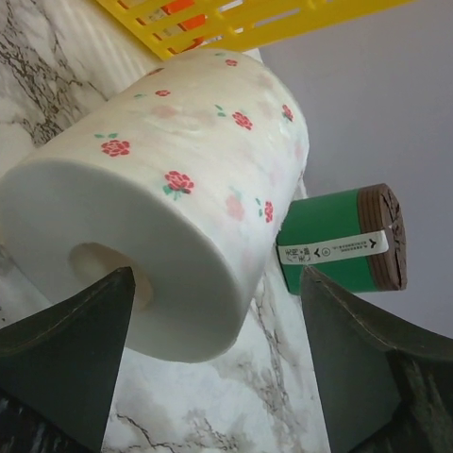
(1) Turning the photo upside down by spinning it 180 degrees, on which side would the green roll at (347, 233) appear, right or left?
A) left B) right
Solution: A
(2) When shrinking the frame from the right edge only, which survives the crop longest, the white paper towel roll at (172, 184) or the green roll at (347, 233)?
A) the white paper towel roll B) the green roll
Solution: A
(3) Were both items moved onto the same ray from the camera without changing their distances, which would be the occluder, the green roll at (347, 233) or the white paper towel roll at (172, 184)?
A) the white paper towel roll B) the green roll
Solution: A
